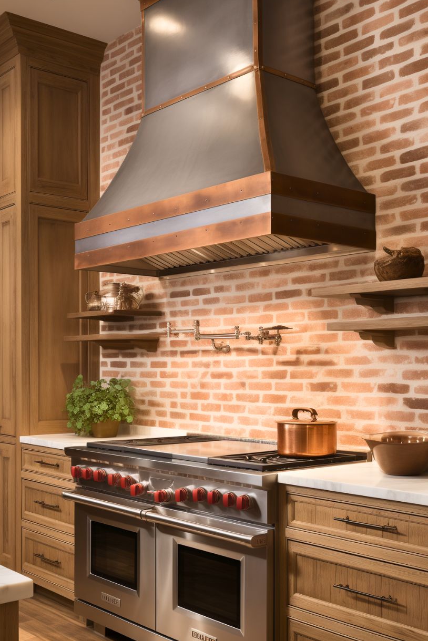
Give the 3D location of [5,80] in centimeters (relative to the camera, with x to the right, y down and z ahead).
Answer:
(-128, -147, 463)

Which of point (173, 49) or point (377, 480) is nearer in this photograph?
point (377, 480)

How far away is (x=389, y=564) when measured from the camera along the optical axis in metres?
2.31

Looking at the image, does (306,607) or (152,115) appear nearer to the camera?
(306,607)

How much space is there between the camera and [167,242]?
3.35 metres

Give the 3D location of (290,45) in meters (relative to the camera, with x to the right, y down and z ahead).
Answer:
(0.34, -1.22, 3.40)

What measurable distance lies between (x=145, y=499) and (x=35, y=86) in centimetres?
268

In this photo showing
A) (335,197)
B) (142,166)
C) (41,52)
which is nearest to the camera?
(335,197)

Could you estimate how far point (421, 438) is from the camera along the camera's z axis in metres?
2.76

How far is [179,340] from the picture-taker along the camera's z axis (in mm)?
4174

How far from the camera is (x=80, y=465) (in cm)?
366

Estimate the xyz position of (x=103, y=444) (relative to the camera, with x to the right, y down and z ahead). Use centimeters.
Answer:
(-53, 60, 355)

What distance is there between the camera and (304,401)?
341cm

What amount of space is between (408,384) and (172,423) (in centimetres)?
162

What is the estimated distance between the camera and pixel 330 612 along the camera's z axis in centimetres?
248

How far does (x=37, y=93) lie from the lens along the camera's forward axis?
4.57 m

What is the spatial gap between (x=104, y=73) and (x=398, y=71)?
7.53 feet

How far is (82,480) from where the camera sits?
359 cm

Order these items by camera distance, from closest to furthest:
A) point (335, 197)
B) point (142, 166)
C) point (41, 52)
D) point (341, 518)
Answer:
1. point (341, 518)
2. point (335, 197)
3. point (142, 166)
4. point (41, 52)

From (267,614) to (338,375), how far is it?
3.61 ft

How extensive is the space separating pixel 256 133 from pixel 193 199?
0.38 m

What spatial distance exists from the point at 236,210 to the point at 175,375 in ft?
4.75

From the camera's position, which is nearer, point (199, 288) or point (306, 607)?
point (306, 607)
